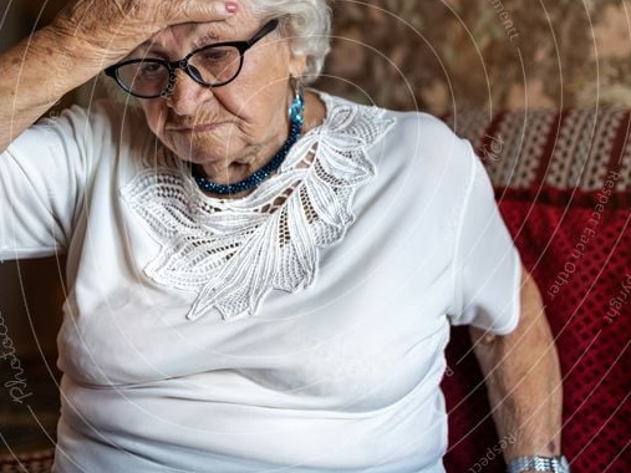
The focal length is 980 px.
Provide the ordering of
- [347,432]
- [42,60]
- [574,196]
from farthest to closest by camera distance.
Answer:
[574,196] → [347,432] → [42,60]

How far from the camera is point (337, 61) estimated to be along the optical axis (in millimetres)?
1488

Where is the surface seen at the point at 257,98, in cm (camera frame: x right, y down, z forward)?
(-6, -13, 94)

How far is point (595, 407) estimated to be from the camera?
110cm

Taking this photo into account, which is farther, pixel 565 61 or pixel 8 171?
pixel 565 61

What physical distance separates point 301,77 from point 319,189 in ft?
0.41

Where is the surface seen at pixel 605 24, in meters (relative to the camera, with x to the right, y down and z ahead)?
(0.38, -0.28, 1.27)

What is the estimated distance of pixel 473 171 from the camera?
1.08m

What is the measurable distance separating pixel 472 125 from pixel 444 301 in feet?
1.17

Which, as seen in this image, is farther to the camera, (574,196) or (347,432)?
(574,196)

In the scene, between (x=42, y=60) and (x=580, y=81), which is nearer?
(x=42, y=60)

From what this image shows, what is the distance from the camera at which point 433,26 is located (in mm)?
1411

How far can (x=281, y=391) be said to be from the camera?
3.13ft

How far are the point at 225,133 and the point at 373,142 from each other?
0.61ft

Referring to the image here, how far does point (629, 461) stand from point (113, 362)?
0.56 metres

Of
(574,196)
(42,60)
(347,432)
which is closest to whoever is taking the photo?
(42,60)

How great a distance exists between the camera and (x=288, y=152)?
3.32 ft

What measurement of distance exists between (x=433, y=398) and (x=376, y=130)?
30 centimetres

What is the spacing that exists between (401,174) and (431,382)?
226 millimetres

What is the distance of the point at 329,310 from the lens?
0.95m

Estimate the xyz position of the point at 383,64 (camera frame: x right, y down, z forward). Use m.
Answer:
(0.10, -0.26, 1.48)

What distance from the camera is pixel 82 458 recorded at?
973 mm

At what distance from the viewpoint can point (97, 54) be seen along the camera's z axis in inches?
32.5
